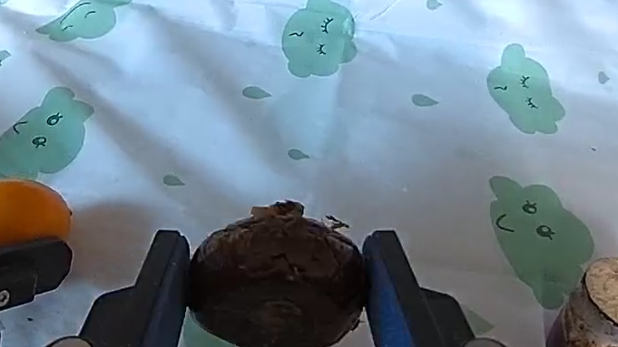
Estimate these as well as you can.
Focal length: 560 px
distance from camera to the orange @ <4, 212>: 0.165 meters
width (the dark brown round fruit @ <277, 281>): 0.035 meters
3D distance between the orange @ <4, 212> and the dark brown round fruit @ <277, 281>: 0.108 meters
